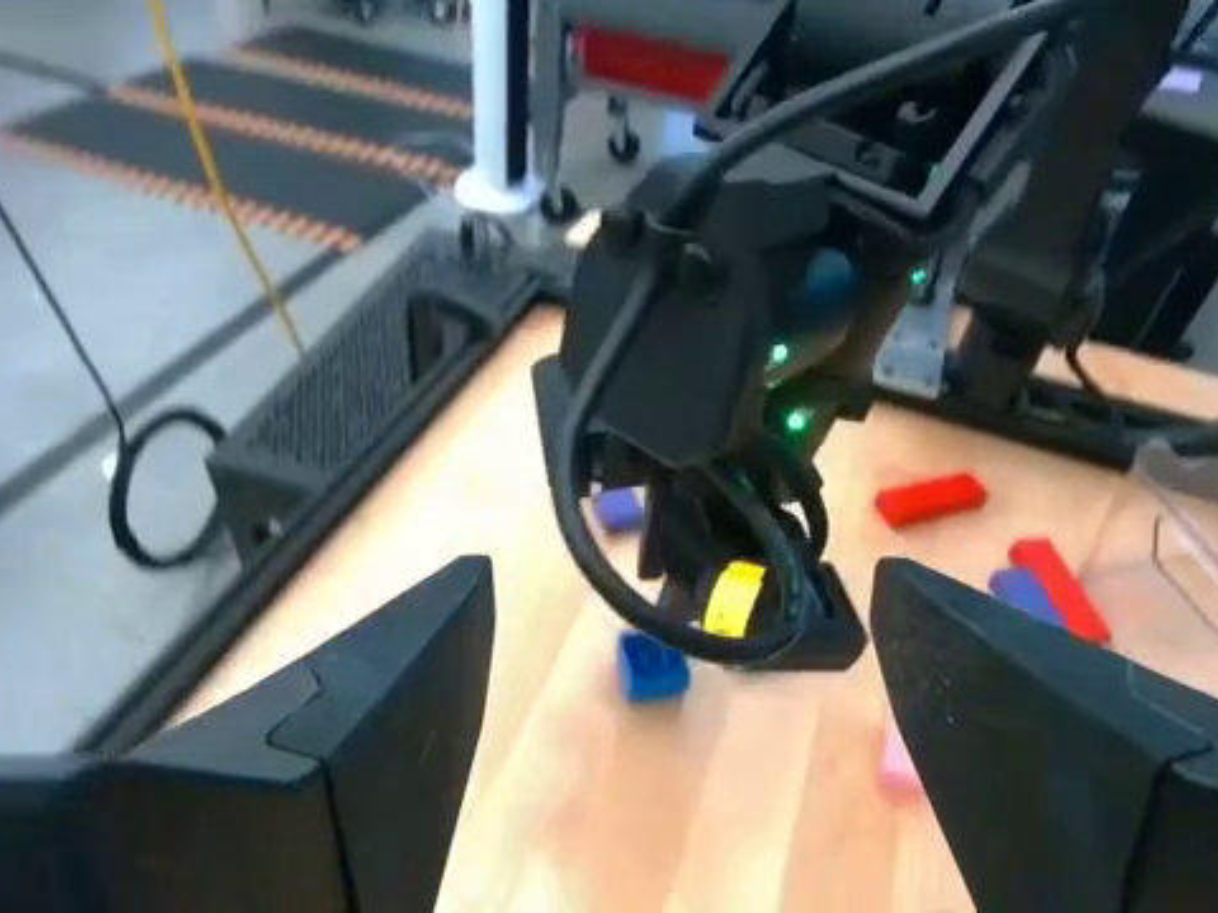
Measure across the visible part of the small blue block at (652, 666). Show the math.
True span ≈ 3.6 cm
Opposite edges: (620, 666), (688, 666)
Span in the image = 688 − 620 = 68 px
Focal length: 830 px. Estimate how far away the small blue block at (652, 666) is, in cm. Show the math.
Distance = focal length × true span ÷ span in the image = 830 × 3.6 ÷ 68 = 43.9 cm
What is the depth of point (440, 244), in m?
1.276
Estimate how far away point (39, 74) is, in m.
3.007
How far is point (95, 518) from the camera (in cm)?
156.2
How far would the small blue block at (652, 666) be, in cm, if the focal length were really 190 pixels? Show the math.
Distance = focal length × true span ÷ span in the image = 190 × 3.6 ÷ 68 = 10.1 cm
